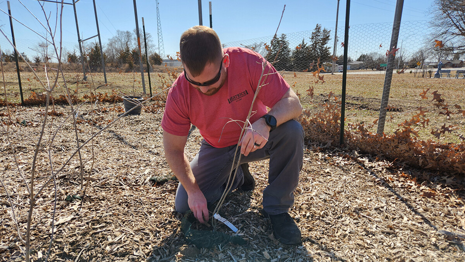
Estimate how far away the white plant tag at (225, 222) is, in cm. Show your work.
Endpoints: (214, 214), (237, 230)
True span: about 19.8 cm
Span in the image = sqrt((237 - 214)^2 + (230 - 214)^2) = 28 px
Focal length: about 250 px
Depth = focal length * true span / span in the image = 250 * 19.8 / 28 = 176.8 cm
